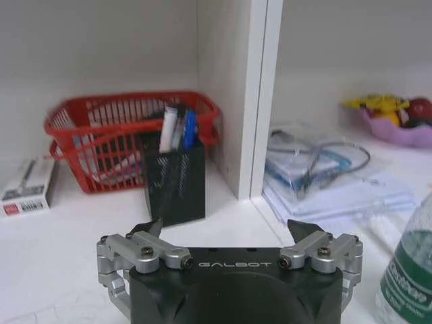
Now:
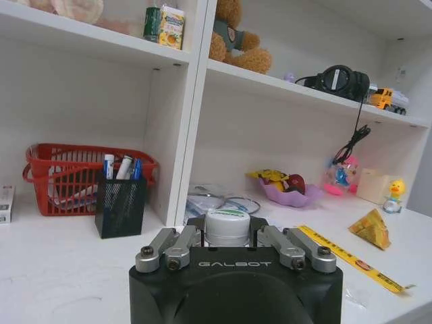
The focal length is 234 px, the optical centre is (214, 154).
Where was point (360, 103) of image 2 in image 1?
out of view
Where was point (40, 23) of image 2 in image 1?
out of view
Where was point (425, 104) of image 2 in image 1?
out of view
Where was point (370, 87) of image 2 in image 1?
out of view
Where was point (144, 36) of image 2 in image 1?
out of view
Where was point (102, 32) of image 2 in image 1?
out of view
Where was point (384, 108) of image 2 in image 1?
out of view
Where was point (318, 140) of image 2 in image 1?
out of view
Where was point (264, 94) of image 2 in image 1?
out of view
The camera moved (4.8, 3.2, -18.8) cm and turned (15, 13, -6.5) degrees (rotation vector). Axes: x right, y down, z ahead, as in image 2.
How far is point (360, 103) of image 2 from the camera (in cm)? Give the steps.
In image 1: out of view, so can't triangulate
Depth ≈ 71.3 cm
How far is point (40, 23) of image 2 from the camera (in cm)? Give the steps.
In image 1: out of view, so can't triangulate
Depth ≈ 34.9 cm
